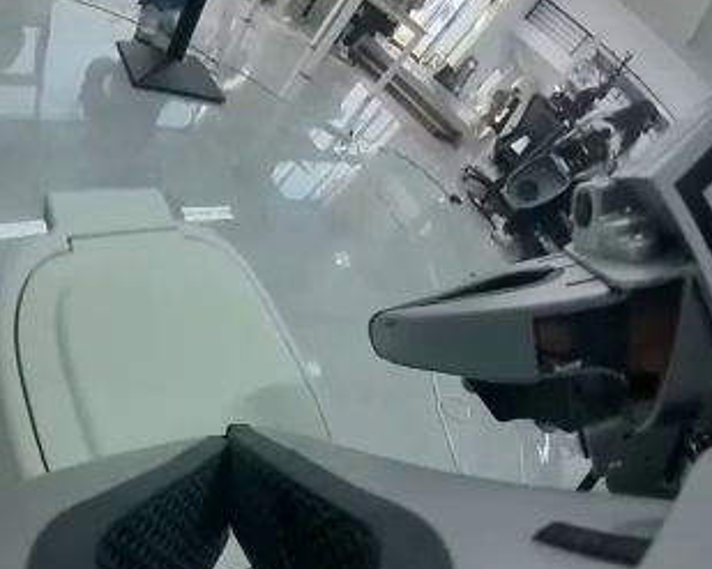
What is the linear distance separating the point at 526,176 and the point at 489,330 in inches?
108.14

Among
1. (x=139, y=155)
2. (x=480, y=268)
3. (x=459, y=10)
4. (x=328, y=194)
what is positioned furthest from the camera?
(x=459, y=10)

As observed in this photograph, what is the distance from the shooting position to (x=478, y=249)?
203.2cm

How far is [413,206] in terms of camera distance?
1745mm

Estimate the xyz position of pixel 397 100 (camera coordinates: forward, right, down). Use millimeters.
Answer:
(3503, 509, -1888)

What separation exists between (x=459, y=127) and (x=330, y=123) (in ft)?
8.625

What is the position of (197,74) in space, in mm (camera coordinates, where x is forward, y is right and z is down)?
(1111, -559, -817)

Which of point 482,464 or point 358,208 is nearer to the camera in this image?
point 482,464

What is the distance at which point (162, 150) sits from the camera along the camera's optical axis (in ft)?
2.650

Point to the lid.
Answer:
(141, 349)

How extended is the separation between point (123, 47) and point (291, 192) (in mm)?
856

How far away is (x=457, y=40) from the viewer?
5388 mm

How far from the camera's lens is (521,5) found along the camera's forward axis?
4.775 m

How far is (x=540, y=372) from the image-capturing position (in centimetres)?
12.2

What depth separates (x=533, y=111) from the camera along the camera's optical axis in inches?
112.39

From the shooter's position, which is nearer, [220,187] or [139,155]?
[139,155]

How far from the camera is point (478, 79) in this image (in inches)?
220.26

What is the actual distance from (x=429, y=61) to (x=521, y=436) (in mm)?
5969
